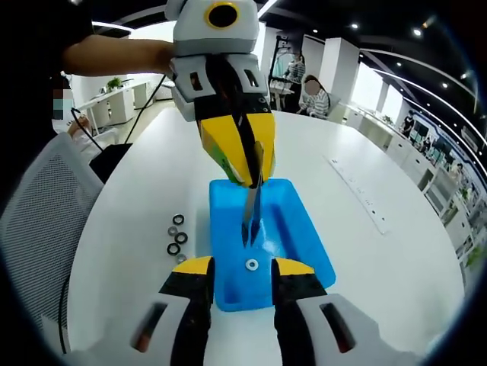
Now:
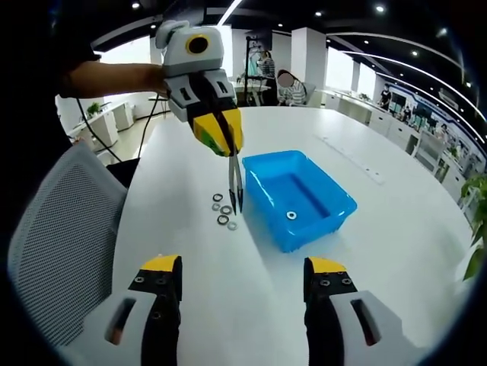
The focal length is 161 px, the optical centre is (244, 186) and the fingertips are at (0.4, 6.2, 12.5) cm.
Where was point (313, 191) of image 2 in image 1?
[293, 235]
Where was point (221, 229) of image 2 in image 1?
[168, 260]
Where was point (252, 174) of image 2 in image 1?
[212, 200]
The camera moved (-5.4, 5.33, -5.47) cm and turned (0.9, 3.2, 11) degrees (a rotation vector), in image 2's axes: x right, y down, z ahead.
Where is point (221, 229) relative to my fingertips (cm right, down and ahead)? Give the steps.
Match in image 1: (168, 260)
Lens distortion: too large to triangulate
Depth ≈ 22.4 cm
Right of the camera ≈ -3.3 cm
Down from the camera ≈ 6.2 cm
From the fingertips = (right, down, depth) - fingertips = (-3.3, 6.2, 22.4) - (0.4, 6.2, 12.5) = (-3.7, 0.0, 9.9) cm
Is that point where the fingertips would close? no
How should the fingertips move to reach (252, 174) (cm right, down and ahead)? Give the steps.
Match in image 1: (212, 200)
Lens distortion: small
Corrected for the turn = (212, 200) rotated by (-0.9, -3.2, -11) degrees = (206, 210)
Disparity in x = 206 - 252 = -46 px
Pixels from centre = 206 - 244 = -38 px
Depth = (focal length × move right - pixels from centre × move ahead) / disparity = (161 × (-5.4) - (-38) × (-5.47)) / (-46) = (-869.4 - 207.86) / (-46) = -1077.26 / (-46) = 23.4 cm
Right of the camera = (x - centre x) × depth / focal length = (252 - 244) × 23.4 / 161 = 1.2 cm
Down from the camera = (y - centre y) × depth / focal length = (174 - 186) × 23.4 / 161 = -1.7 cm
From the fingertips = (right, down, depth) - fingertips = (1.2, -1.7, 23.4) - (0.4, 6.2, 12.5) = (0.8, -7.9, 10.9) cm
Is that point where the fingertips would close? no
